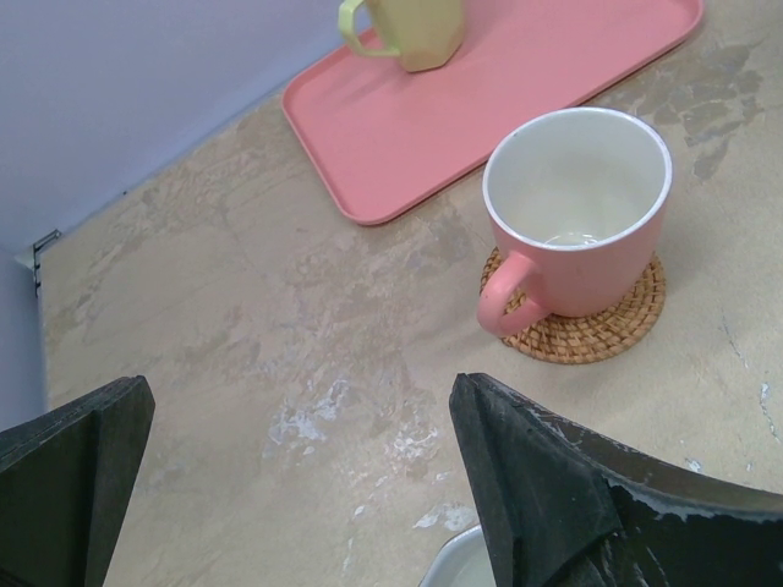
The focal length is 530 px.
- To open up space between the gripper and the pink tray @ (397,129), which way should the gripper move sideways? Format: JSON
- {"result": "left"}
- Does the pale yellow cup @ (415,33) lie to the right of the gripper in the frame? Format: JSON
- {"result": true}
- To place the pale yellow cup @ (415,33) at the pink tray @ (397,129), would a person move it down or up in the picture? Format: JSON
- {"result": "down"}
